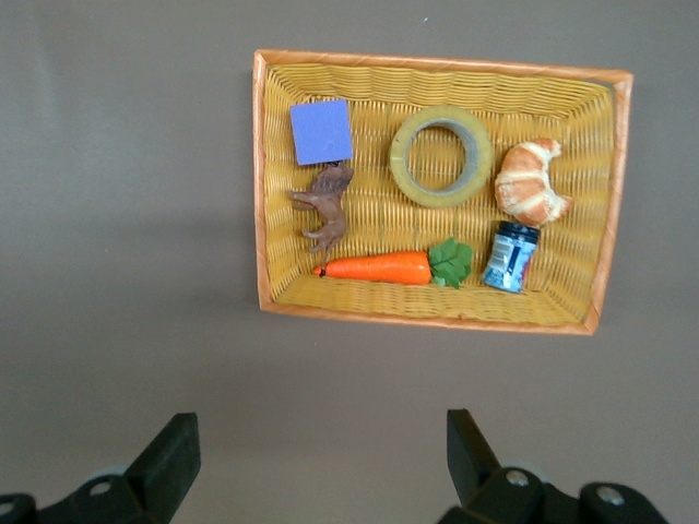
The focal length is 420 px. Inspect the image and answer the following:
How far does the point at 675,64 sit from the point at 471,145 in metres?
0.257

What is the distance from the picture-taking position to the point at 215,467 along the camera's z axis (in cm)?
58.3

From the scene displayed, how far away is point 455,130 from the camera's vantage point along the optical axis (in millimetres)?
469

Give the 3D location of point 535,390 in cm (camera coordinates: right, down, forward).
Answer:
(24.1, 16.7, 55.3)

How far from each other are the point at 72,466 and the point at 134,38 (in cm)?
57.9

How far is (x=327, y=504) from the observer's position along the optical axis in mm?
588

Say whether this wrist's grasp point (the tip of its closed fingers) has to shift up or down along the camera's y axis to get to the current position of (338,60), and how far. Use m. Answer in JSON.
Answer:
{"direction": "up", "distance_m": 0.264}

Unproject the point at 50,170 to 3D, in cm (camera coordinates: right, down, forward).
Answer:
(-37.5, -11.6, 52.1)

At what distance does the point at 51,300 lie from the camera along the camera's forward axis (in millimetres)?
549

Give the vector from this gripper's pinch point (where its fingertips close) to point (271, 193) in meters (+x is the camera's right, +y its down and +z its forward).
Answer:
(-0.079, -0.137, 0.306)

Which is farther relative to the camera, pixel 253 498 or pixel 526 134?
pixel 253 498

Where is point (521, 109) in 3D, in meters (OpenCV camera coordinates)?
(0.192, -0.175, 0.477)

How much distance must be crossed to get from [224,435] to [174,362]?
0.120 metres

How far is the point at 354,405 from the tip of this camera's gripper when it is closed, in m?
0.419

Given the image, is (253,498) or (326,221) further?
(253,498)

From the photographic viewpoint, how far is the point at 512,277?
0.496 m

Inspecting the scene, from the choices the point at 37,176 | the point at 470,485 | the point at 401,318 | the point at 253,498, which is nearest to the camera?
the point at 470,485

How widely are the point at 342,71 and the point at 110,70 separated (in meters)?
0.287

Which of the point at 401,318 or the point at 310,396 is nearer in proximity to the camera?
the point at 401,318

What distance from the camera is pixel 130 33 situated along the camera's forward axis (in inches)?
19.36

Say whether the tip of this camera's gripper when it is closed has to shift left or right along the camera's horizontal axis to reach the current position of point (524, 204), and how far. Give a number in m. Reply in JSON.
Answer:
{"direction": "right", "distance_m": 0.204}

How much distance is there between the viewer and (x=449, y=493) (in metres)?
0.580

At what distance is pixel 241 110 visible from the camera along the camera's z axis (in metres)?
0.503

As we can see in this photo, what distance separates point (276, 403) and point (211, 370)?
9.7 centimetres

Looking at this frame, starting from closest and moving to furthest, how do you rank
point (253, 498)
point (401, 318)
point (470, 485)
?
point (470, 485)
point (401, 318)
point (253, 498)

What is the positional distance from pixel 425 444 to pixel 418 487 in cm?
6.6

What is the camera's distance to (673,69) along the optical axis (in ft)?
1.577
